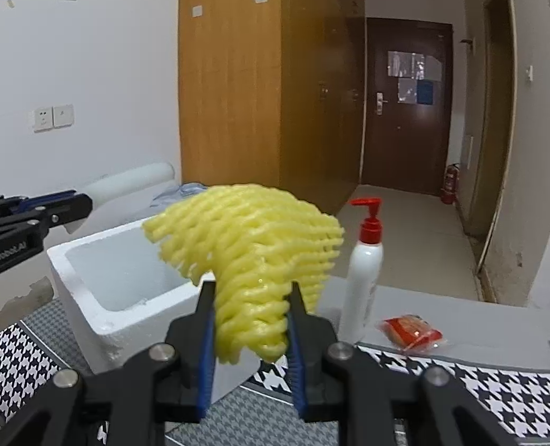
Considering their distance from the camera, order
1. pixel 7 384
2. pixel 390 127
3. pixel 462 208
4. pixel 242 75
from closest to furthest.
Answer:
pixel 7 384
pixel 242 75
pixel 462 208
pixel 390 127

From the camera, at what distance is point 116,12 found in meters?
1.058

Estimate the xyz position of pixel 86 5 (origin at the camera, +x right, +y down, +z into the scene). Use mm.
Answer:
(-741, -871, 906)

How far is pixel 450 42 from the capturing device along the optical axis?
283.8 cm

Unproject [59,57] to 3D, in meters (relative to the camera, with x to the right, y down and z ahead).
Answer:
(-0.800, -0.621, 0.893)

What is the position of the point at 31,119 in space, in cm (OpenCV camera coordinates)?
(-86.3, -36.5, 86.7)

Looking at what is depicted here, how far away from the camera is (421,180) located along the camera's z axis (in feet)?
11.661

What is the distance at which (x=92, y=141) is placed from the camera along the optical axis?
3.773 ft

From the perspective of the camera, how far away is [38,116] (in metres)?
0.890

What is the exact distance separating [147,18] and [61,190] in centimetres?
89.9

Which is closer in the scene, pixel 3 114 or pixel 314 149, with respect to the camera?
pixel 3 114

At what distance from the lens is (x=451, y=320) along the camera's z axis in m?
0.445

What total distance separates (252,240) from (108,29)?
142.3 cm

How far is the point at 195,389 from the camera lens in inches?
2.66

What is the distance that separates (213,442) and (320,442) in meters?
0.108

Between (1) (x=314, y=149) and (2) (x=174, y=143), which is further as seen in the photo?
(1) (x=314, y=149)

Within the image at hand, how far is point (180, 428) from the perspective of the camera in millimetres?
280

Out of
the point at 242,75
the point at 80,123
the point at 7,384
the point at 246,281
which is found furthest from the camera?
the point at 242,75

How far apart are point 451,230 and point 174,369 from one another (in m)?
3.038

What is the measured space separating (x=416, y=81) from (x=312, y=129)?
2.187m

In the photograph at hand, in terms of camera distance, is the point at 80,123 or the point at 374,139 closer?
the point at 80,123

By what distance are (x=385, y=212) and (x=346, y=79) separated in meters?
1.305

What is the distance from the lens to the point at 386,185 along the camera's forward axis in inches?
148.00
